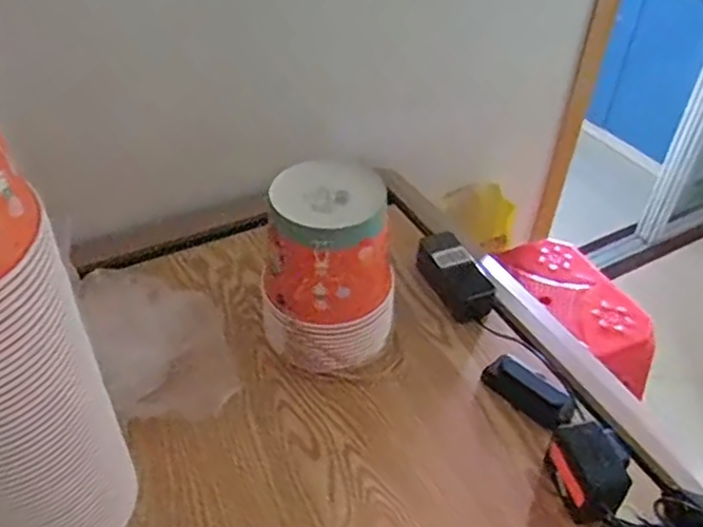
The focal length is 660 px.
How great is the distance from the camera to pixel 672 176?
91.34 inches

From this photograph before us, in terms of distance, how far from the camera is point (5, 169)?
1.328ft

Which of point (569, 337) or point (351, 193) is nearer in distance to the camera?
point (351, 193)

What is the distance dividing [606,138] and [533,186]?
0.96 metres

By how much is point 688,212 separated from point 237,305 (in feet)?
6.42

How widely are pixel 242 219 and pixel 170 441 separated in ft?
1.13

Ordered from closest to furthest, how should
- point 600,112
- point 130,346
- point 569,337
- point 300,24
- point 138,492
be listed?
point 138,492
point 130,346
point 569,337
point 300,24
point 600,112

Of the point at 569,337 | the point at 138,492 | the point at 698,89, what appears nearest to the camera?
the point at 138,492

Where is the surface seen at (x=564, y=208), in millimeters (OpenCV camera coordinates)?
(801, -209, 2521)

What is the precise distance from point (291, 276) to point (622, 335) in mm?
630

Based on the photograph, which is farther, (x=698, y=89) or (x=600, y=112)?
(x=600, y=112)

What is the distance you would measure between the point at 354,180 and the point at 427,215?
397mm

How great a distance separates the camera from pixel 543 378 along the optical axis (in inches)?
30.73

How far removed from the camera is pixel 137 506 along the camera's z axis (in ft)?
2.21

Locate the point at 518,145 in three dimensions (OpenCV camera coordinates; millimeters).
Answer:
(403, -285, 1617)

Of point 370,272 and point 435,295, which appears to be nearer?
point 370,272

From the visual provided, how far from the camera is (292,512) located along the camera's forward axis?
2.221ft

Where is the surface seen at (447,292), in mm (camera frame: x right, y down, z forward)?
(128, 39, 892)

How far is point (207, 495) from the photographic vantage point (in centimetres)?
68.3

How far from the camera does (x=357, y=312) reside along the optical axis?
75.5 centimetres

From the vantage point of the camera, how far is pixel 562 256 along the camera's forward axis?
122.3cm

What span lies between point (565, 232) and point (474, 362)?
1.82 meters

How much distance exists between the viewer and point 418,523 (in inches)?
26.86
